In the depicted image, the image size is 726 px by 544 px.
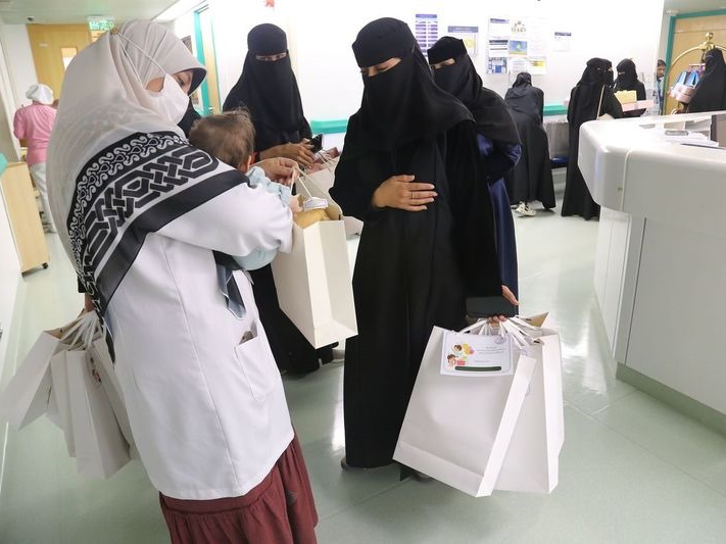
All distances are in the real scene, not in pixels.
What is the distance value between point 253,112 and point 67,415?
1523 millimetres

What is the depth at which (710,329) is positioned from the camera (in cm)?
195

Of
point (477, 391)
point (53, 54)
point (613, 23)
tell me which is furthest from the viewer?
point (53, 54)

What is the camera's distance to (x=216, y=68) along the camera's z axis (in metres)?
5.67

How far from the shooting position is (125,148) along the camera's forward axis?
971 mm

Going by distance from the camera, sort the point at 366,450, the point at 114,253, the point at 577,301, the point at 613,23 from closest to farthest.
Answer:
the point at 114,253
the point at 366,450
the point at 577,301
the point at 613,23

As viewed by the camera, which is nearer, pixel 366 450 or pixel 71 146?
pixel 71 146

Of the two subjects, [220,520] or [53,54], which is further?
[53,54]

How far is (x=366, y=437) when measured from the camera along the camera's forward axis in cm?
177

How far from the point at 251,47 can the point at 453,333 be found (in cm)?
168

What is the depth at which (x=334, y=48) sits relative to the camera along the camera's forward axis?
16.1 feet

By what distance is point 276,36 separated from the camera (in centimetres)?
237

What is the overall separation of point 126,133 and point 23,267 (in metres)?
4.04

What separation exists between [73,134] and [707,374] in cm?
219

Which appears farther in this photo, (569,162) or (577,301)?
(569,162)

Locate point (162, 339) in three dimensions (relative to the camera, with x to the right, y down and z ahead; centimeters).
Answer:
(-38, 13, 103)

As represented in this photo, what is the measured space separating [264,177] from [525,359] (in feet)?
2.54

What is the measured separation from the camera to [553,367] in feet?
4.51

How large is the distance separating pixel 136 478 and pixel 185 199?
1423 mm

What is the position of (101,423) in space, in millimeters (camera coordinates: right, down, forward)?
(-665, 385, 1379)

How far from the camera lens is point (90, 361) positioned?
53.1 inches

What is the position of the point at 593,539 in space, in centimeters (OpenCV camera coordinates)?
(68, 79, 156)

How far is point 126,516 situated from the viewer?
1763 millimetres
